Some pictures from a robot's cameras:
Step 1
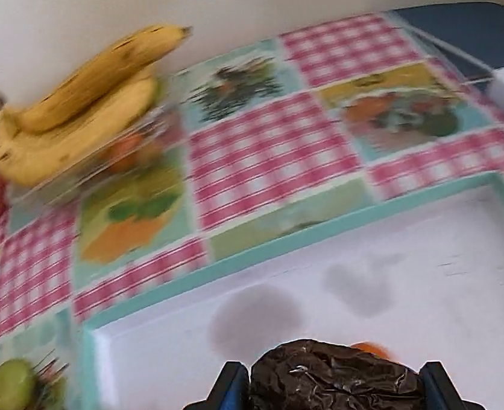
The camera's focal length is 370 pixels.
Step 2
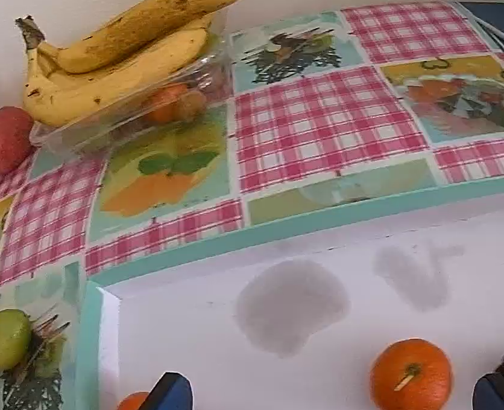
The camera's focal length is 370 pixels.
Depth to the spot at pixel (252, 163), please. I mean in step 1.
26.8 centimeters
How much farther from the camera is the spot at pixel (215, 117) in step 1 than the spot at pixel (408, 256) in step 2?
15.8 centimeters
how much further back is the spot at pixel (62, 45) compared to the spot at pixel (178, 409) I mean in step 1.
15.2 centimeters
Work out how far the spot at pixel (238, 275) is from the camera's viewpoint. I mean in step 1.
20.9 centimeters
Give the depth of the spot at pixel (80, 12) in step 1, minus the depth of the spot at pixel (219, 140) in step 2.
6.0 centimeters
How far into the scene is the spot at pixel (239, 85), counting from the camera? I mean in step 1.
34.5 centimeters
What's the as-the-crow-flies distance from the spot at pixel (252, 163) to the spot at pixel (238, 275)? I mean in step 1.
9.1 centimeters
